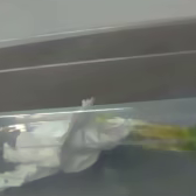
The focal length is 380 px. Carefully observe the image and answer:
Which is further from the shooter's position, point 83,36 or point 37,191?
point 83,36

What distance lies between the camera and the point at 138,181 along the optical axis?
0.30 m

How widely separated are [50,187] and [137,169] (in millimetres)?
71

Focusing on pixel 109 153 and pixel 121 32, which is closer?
pixel 109 153

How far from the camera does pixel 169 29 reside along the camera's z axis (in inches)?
14.26

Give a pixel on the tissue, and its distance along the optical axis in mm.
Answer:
(48, 148), 287 mm

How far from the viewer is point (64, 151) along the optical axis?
289mm

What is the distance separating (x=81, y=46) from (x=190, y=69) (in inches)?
4.16

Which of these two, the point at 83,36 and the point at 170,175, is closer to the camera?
the point at 170,175

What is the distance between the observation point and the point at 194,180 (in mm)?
305

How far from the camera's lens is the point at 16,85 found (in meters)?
0.38

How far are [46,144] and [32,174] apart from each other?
37 mm

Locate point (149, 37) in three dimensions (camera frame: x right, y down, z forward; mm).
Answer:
(46, -56, 365)

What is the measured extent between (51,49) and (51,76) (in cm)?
2.7

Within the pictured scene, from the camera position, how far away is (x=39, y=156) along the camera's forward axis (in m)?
0.29

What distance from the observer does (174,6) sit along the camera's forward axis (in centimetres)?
59.5

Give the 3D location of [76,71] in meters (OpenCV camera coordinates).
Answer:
(-0.022, -0.026, 0.375)

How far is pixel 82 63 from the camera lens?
14.66 inches
